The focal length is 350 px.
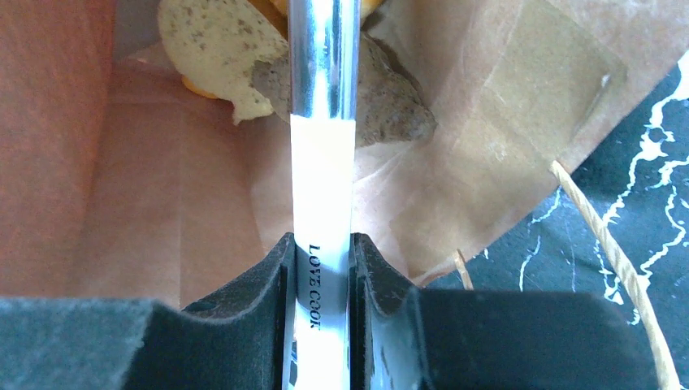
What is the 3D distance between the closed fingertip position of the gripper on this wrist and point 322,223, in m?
0.037

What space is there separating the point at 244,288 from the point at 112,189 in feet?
0.606

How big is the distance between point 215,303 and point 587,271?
206mm

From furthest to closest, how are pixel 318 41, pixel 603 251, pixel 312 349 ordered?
pixel 603 251, pixel 312 349, pixel 318 41

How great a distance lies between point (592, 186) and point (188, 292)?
22.3cm

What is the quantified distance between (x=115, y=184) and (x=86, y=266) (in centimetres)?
6.0

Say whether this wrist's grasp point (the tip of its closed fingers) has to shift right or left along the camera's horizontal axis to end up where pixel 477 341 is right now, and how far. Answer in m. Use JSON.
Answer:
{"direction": "right", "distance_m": 0.020}

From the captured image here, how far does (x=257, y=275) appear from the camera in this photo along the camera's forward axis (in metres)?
0.095

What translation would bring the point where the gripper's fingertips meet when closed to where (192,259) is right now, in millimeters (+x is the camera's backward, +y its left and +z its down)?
(-55, 81, 18)

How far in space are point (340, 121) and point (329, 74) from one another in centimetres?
1.4

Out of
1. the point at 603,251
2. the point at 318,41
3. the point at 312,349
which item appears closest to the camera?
the point at 318,41

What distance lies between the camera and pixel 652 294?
0.180m

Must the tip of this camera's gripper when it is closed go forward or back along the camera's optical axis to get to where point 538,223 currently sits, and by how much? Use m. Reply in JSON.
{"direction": "forward", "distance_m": 0.058}

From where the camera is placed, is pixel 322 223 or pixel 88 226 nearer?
pixel 322 223

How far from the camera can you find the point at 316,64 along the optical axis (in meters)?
0.097

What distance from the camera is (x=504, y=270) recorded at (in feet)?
0.754

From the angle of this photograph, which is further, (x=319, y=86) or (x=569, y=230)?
(x=569, y=230)

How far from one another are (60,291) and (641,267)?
296 mm

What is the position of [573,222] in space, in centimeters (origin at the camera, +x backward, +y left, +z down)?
(-19.5, -12.7, 1.3)

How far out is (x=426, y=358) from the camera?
0.035 m

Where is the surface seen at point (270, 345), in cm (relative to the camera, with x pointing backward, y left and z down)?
(-7.7, 1.6, 3.2)

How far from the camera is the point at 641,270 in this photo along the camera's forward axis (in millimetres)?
180

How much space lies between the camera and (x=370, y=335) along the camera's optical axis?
6.9 cm

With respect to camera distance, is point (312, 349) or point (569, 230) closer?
point (312, 349)

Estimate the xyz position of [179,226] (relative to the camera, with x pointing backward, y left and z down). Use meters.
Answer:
(-0.215, 0.101, 0.017)

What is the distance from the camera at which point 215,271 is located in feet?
0.684

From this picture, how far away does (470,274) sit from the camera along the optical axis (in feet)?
0.808
